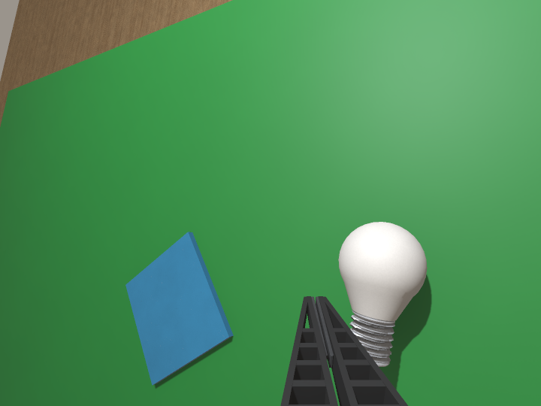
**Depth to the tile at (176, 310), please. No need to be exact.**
29 cm, roughly.

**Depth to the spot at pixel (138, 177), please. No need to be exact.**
It's roughly 37 cm from the lens.

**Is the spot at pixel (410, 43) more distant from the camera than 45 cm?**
No

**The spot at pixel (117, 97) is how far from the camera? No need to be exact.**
42 cm from the camera.

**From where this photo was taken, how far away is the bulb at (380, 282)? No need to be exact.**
It's roughly 16 cm from the lens.

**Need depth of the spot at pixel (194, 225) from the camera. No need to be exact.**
Depth: 31 cm.

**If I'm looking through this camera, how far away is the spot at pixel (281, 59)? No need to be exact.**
28 cm.

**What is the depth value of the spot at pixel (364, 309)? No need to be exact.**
17 cm, roughly.

